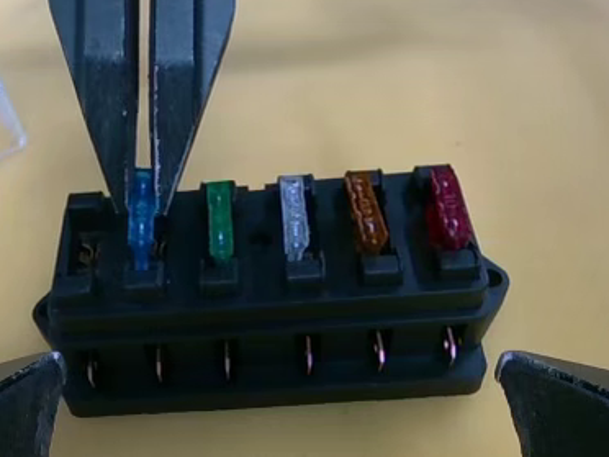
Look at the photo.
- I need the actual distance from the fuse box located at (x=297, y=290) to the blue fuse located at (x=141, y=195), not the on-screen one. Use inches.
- 1.5 inches
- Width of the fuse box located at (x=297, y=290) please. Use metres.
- Best guess: 0.048 metres.
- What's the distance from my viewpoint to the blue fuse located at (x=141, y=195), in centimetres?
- Close to 13.5 centimetres.
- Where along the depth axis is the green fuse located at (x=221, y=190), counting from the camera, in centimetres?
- 13.8 centimetres or so.
